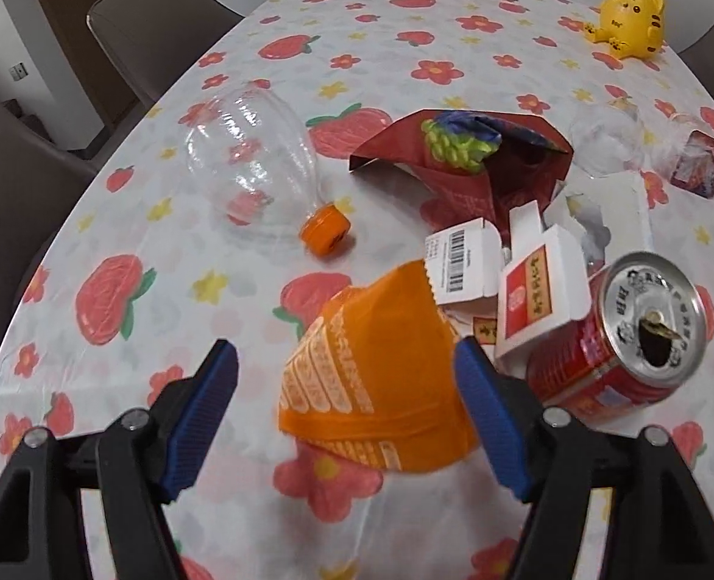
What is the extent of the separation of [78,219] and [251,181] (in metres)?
0.221

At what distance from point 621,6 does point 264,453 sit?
657mm

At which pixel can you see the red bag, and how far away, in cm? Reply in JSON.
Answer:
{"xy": [471, 156], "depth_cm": 16.5}

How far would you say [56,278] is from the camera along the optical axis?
0.258 meters

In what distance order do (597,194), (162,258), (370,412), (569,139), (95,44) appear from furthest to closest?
(95,44), (569,139), (162,258), (597,194), (370,412)

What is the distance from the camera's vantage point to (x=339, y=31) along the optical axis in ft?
1.365

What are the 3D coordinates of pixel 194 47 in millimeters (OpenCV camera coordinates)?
(-395, -575, 700)

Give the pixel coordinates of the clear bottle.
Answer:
[252,162]

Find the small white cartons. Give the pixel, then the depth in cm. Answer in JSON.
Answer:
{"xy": [538, 290], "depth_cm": 14.0}

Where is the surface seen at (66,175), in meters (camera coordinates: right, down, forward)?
(-0.664, -0.242, 0.634)

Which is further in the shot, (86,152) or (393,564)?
(86,152)

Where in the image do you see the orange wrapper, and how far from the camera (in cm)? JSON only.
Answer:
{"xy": [380, 388], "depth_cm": 14.3}

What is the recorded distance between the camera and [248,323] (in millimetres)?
224

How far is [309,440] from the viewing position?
17.5 centimetres

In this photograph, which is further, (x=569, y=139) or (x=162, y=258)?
(x=569, y=139)

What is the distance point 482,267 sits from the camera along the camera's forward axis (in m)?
0.184

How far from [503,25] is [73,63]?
2075 millimetres

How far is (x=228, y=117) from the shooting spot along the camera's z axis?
0.665 ft

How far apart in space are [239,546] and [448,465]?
0.389 feet

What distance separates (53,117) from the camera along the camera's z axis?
1356mm

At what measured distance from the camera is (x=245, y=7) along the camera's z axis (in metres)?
0.820

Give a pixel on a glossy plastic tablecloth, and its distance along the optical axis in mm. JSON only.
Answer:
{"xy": [233, 315], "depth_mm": 227}
